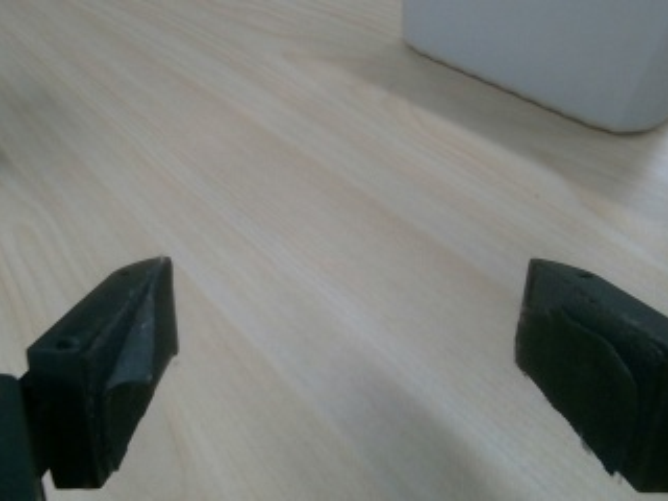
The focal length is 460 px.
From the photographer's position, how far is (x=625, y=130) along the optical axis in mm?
205

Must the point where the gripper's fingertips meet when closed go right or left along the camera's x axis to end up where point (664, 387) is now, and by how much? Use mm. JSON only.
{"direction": "right", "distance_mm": 45}

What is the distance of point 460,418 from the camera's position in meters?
0.14

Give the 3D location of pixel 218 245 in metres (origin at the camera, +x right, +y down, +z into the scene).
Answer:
(-0.050, -0.002, 0.192)

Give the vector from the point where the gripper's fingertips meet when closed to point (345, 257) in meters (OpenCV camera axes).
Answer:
(0.003, -0.004, 0.071)

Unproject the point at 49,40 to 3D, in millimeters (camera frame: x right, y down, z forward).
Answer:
(-205, -151, 311)

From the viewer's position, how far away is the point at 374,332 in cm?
16.4

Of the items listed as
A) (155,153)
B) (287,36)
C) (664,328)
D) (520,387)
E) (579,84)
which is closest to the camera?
(664,328)

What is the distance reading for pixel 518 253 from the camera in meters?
0.18

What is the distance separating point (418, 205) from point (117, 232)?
0.442 ft

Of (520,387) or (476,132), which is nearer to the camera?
(520,387)

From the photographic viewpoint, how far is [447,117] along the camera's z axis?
228 millimetres

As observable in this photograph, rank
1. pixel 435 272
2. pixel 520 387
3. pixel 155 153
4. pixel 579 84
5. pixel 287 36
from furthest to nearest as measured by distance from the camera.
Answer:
pixel 287 36, pixel 155 153, pixel 579 84, pixel 435 272, pixel 520 387

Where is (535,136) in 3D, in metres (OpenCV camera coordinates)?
(0.092, -0.053, 0.215)

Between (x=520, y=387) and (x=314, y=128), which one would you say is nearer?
(x=520, y=387)

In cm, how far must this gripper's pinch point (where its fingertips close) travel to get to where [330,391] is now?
5.7

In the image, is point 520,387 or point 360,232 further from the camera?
point 360,232

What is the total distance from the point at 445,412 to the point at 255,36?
0.25 m

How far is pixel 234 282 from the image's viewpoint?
0.592ft

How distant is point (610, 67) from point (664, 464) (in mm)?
171

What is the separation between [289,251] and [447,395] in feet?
0.27

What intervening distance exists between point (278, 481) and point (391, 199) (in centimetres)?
11.9

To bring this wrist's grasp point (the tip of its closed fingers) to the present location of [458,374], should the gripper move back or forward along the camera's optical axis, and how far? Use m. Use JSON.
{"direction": "forward", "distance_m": 0.040}

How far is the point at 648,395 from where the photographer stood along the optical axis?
0.07 m

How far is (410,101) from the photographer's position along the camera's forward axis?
0.24 meters

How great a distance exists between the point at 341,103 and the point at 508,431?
173mm

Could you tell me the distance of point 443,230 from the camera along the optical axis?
188 millimetres
